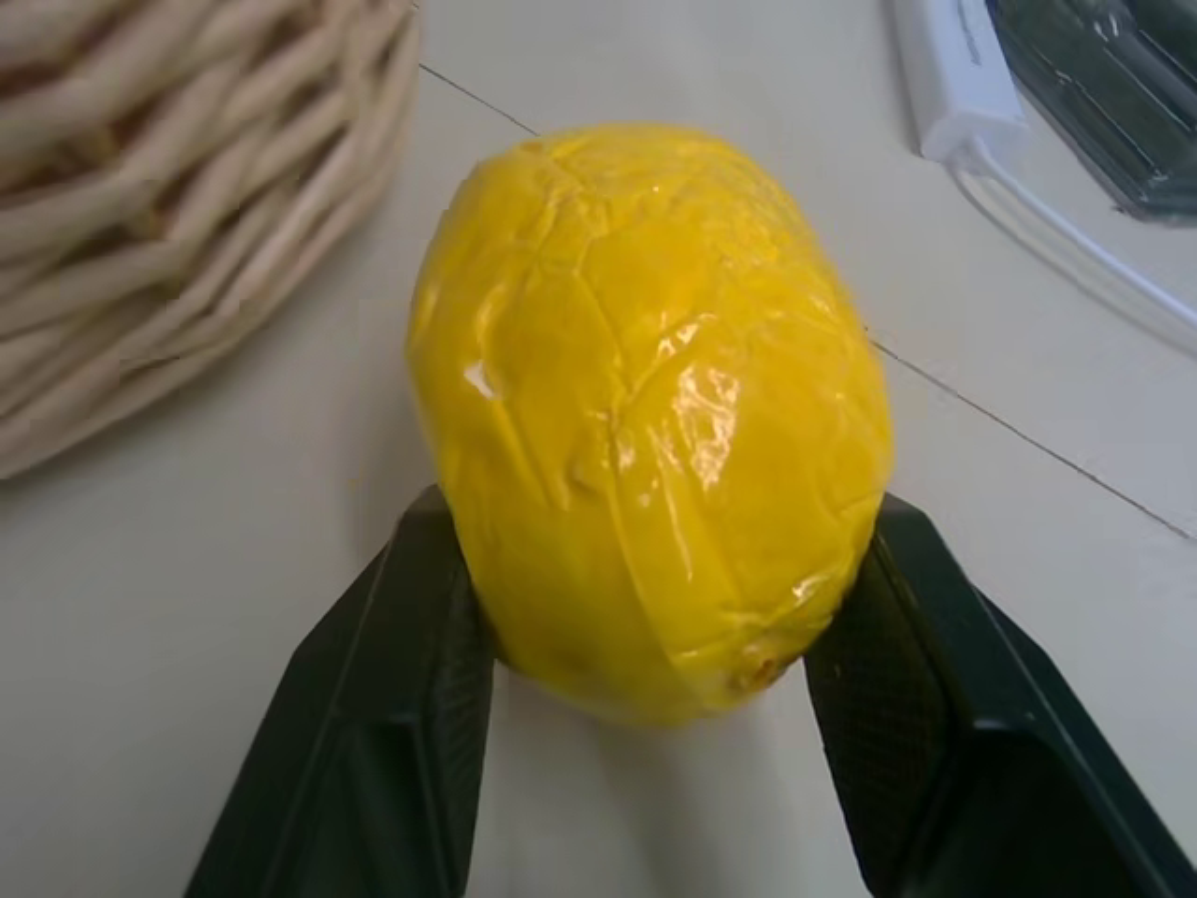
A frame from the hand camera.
> Could a parallel gripper set to 3.6 inches close around the lemon @ (646, 373)? (yes/no)
Yes
